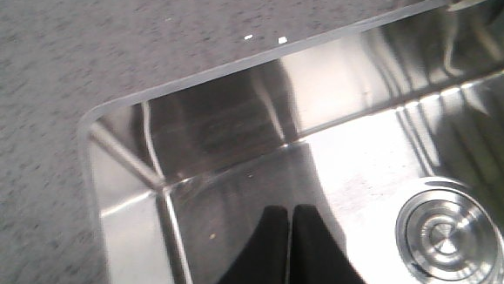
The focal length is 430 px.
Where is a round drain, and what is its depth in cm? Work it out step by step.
Pixel: (449, 243)
Edge pixels: (411, 272), (487, 216)
Size in the image = sqrt((487 - 411)**2 + (272 - 216)**2) = 94 px
True size ~ 10.5 cm
Distance from the camera = focal length * true size / size in the image = 430 * 10.5 / 94 = 48.0 cm
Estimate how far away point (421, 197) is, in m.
0.476
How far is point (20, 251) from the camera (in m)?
0.267
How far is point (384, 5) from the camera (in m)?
0.336
